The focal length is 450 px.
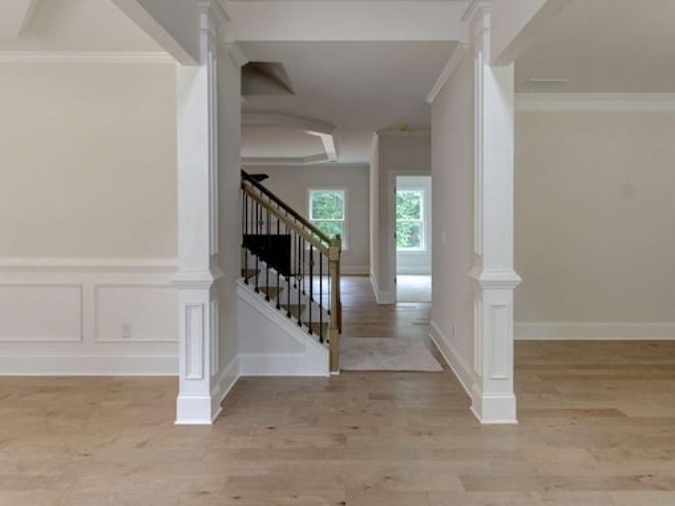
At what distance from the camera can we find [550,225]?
5.11m

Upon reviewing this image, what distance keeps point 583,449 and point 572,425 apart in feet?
1.04

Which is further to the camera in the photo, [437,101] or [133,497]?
[437,101]

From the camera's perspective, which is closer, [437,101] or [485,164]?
[485,164]

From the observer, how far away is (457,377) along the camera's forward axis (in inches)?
147

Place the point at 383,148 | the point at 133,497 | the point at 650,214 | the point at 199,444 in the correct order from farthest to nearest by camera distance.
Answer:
the point at 383,148, the point at 650,214, the point at 199,444, the point at 133,497

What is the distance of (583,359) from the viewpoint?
4396 mm

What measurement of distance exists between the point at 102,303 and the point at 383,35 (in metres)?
3.11

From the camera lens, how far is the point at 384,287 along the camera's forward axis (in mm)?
7331

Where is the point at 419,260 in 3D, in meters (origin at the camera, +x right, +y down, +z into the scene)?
(2.08, 0.20, 11.80)

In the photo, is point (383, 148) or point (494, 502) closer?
point (494, 502)

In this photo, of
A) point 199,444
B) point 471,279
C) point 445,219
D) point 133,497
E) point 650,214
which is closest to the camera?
point 133,497

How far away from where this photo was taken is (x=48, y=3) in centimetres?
318

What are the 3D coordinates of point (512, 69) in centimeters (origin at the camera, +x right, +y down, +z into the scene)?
(111, -117, 295)

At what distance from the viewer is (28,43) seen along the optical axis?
3.46 m

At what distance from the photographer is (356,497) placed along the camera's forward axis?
210 centimetres

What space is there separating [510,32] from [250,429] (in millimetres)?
2757

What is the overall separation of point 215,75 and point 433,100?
2519 millimetres

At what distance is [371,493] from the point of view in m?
2.13

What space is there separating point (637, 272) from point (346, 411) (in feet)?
12.9

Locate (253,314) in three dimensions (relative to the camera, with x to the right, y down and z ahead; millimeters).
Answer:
(-709, 509, 3761)

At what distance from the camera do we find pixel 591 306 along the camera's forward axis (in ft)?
16.9

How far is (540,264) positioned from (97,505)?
4648 mm
